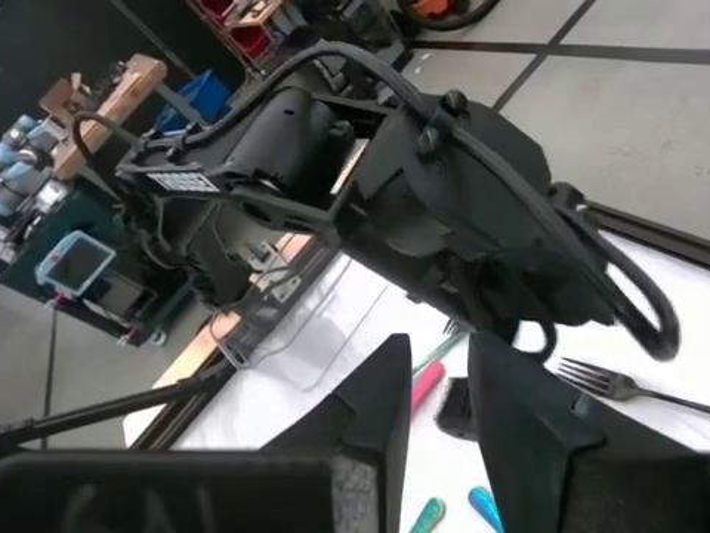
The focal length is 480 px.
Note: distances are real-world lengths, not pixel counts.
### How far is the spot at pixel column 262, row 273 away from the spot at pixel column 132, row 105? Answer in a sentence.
Between the spot at pixel column 262, row 273 and the spot at pixel column 132, row 105, the distance is 2.08 metres.

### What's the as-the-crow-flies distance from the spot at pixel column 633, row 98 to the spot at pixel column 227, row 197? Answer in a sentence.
The spot at pixel column 227, row 197 lies at a distance from the spot at pixel column 633, row 98 of about 1.89 metres.

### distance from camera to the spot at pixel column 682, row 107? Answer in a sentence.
The camera is separated from the spot at pixel column 682, row 107 by 1.54 metres.

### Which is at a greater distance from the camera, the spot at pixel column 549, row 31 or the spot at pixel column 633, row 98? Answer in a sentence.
Of the spot at pixel column 549, row 31 and the spot at pixel column 633, row 98, the one sitting further away is the spot at pixel column 549, row 31.

